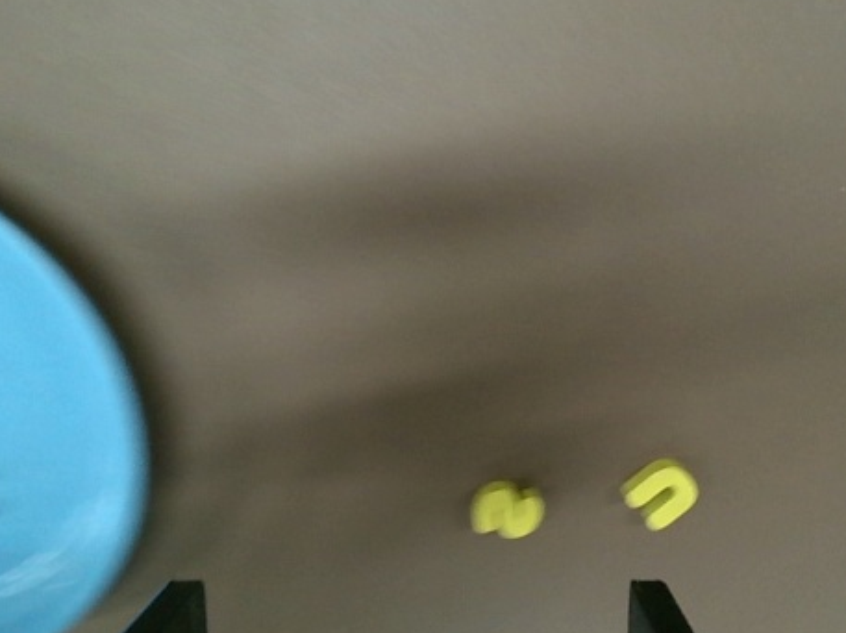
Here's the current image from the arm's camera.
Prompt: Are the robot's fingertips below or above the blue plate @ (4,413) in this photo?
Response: The robot's fingertips appear below the blue plate @ (4,413) in the photo.

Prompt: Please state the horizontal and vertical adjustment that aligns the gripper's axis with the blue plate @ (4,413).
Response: Slide 15.0 cm to the left and 2.4 cm up.

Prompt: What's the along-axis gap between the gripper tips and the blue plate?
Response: 8.5 cm or so.

